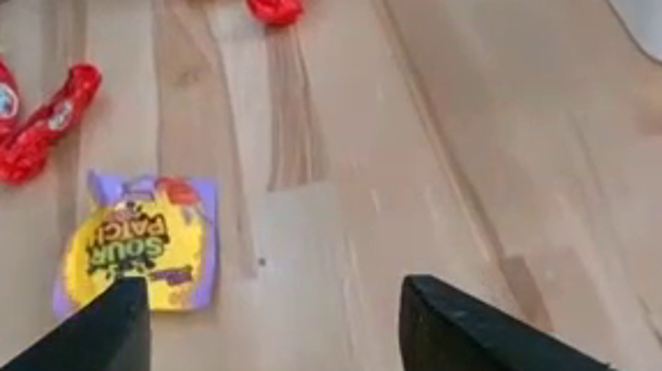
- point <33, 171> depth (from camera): 0.387 m
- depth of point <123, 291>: 0.094 m
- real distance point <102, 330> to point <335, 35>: 0.368 m
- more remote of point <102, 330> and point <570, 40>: point <570, 40>
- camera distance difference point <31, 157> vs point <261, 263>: 0.051 m
